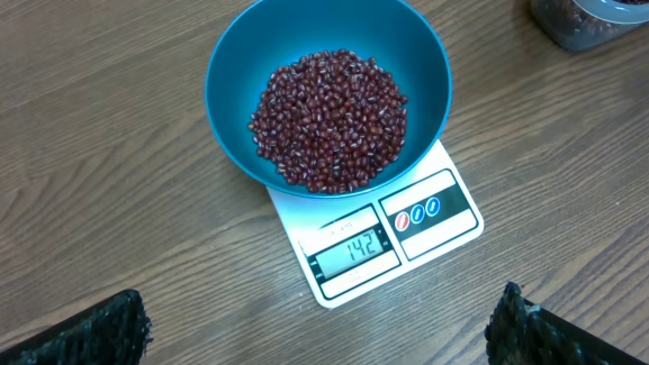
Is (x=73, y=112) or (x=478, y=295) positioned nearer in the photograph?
(x=478, y=295)

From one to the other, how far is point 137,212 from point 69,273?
0.248ft

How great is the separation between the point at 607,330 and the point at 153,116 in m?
0.440

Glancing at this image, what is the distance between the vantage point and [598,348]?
6.5cm

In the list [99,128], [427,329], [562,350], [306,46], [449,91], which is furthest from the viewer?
[99,128]

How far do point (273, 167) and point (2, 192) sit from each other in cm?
26.6

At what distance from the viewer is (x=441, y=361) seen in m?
0.285

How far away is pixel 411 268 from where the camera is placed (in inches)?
11.55

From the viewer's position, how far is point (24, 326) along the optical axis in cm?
30.3

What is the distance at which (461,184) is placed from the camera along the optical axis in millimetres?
307

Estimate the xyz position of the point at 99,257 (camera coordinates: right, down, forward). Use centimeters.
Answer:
(-19.7, 6.6, 31.8)

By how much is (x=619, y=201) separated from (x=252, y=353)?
0.340 metres

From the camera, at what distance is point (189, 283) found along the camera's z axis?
309mm

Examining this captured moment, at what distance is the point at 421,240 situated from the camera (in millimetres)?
298

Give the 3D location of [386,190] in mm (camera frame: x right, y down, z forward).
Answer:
(52, 7, 307)

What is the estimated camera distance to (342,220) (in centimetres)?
30.1

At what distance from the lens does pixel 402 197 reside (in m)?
0.305

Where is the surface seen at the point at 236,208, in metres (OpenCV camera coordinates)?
(-0.078, 0.023, 0.327)

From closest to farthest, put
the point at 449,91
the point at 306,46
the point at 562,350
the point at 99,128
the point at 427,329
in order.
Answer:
1. the point at 562,350
2. the point at 449,91
3. the point at 427,329
4. the point at 306,46
5. the point at 99,128

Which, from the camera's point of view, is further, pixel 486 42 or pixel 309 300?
pixel 486 42

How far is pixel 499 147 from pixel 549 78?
3.70 inches

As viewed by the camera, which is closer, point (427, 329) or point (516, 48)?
point (427, 329)

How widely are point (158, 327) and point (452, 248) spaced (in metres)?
0.250
